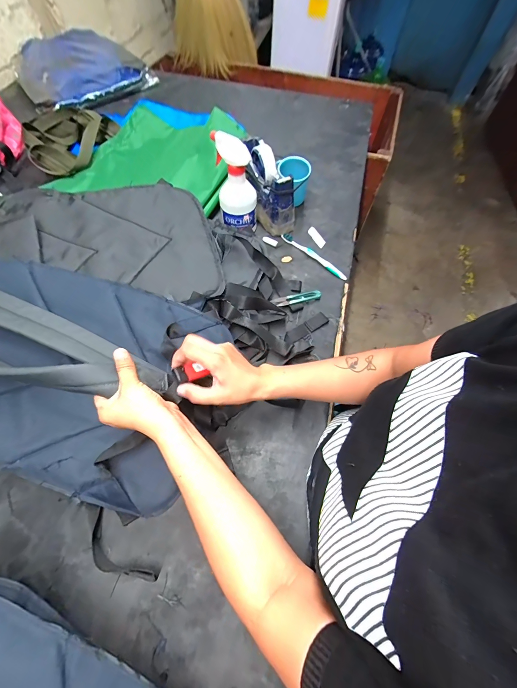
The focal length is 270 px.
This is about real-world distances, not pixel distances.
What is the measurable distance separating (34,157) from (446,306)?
6.117 feet

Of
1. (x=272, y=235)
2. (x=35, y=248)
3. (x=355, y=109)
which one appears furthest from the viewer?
(x=355, y=109)

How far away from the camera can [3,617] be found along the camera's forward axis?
0.280 m

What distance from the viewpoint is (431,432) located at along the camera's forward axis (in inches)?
8.39

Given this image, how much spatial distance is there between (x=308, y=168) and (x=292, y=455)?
2.001 ft

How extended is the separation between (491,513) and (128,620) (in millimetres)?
428

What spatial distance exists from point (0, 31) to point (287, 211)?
3.823 ft

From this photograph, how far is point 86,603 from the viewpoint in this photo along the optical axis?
1.141 feet

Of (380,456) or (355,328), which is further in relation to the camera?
(355,328)

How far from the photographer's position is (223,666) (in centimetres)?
32.4

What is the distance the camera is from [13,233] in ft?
1.553

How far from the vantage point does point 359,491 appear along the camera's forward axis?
230 millimetres

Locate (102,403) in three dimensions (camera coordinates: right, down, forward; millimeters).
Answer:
(-190, 72, 332)

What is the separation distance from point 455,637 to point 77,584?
43.4cm

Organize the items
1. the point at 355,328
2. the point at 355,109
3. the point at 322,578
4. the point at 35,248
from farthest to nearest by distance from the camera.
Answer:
1. the point at 355,328
2. the point at 355,109
3. the point at 35,248
4. the point at 322,578

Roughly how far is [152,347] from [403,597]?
1.345 ft

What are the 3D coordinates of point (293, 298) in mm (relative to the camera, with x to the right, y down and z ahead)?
(70, -92, 545)

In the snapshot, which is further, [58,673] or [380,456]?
[58,673]

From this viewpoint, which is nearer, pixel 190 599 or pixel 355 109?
pixel 190 599

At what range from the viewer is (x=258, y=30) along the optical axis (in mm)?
1789

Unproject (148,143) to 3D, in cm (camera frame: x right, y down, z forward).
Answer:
(-29.4, -53.6, 72.8)

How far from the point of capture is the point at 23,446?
0.376 meters

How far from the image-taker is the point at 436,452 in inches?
8.09
